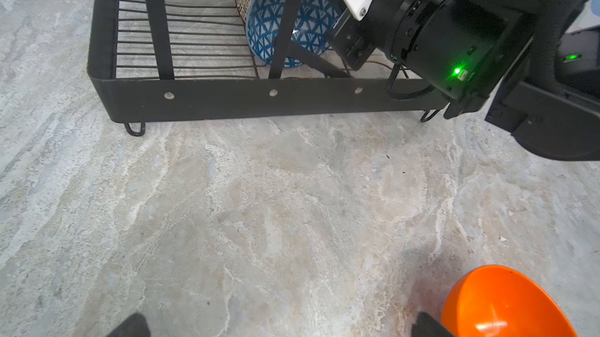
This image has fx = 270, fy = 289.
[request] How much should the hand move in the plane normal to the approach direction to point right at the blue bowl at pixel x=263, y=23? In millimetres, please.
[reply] 14 mm to the left, 89 mm up.
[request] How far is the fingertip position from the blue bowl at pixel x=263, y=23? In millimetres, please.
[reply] 283 mm.
